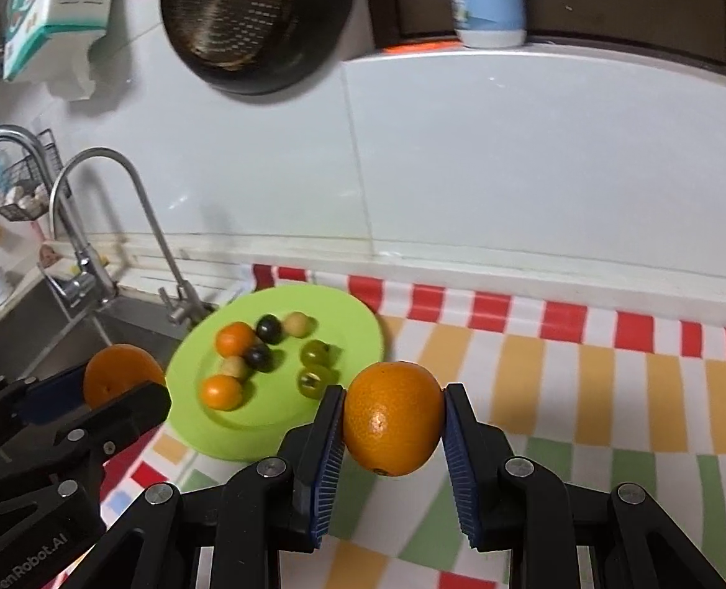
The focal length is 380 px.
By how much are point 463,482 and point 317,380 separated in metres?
0.237

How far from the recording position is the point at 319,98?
322 mm

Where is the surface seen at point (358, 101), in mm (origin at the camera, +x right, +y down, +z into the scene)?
(-6, -171, 310)

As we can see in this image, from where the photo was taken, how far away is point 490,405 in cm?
28.4

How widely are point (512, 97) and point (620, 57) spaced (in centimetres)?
10.6

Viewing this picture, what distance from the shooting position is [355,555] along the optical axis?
206mm

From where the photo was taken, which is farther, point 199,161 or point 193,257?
point 193,257

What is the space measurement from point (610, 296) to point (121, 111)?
64.9cm

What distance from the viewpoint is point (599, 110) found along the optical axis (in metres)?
0.231

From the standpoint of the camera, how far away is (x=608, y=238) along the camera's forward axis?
29.2 centimetres

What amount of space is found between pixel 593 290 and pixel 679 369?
4.62 inches

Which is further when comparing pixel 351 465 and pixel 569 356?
pixel 569 356

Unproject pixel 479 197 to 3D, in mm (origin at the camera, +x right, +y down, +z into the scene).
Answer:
(104, -87, 324)

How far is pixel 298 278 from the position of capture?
446 millimetres

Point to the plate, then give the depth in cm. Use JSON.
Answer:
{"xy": [351, 319], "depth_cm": 37.2}

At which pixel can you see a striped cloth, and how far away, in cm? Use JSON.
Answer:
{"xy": [606, 362], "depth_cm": 28.7}

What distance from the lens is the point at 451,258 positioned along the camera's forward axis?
0.373 m

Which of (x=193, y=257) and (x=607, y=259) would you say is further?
(x=193, y=257)

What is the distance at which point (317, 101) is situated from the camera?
324 millimetres
